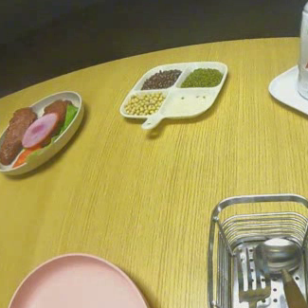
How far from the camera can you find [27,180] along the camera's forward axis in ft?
1.70

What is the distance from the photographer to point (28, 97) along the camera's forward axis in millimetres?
792

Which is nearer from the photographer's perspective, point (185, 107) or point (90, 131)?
point (185, 107)

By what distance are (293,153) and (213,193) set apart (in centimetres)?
11.5

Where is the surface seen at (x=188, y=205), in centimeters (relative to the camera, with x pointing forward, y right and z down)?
(35.7, 3.9, 6.8)

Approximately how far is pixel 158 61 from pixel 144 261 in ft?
1.63

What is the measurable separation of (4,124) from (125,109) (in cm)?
39.1

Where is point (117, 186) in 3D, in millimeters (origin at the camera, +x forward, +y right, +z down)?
(423, -49, 48)

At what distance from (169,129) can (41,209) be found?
0.765ft

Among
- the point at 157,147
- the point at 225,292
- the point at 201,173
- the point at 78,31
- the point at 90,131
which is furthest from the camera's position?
the point at 78,31

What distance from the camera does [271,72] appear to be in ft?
1.66

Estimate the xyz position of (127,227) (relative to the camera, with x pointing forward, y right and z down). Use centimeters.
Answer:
(36.7, -3.4, 9.8)

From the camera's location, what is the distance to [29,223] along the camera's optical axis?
0.44m

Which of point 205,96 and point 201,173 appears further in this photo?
point 205,96

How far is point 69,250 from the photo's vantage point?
37.5cm

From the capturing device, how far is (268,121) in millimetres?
415

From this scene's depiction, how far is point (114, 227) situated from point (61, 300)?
0.398 feet

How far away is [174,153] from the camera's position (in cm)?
43.0

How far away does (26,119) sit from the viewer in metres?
0.61

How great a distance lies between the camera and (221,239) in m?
0.24

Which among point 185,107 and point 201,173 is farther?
point 185,107

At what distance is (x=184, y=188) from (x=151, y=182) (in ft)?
0.16

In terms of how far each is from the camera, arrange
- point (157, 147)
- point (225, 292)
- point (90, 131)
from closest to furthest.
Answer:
1. point (225, 292)
2. point (157, 147)
3. point (90, 131)
